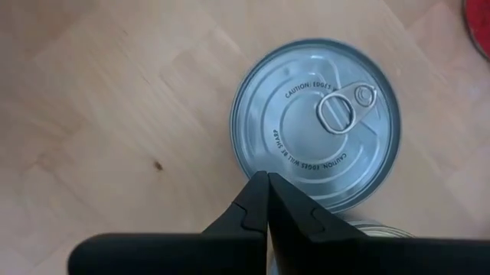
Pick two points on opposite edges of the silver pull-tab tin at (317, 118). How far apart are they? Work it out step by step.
True size ≈ 10.9 cm
Edge pixels: (239, 87), (396, 151)
Size in pixels = √((396 - 239)² + (151 - 87)²) = 170 px
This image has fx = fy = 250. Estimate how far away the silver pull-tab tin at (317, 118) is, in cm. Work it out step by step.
Depth = focal length × true size / size in pixels = 250 × 10.9 / 170 = 16.0 cm
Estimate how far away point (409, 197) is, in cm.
16.5
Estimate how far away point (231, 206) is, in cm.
7.1
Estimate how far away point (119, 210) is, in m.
0.142
